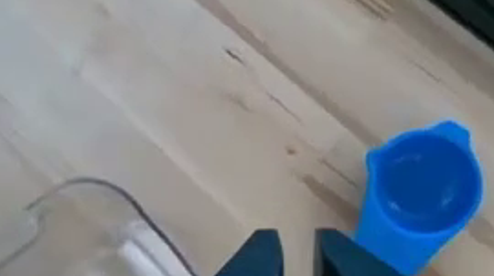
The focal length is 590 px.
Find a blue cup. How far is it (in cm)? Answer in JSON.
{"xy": [423, 192], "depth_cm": 34.2}
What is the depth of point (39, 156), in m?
0.39
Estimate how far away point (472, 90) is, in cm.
36.5
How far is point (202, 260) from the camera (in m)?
0.37
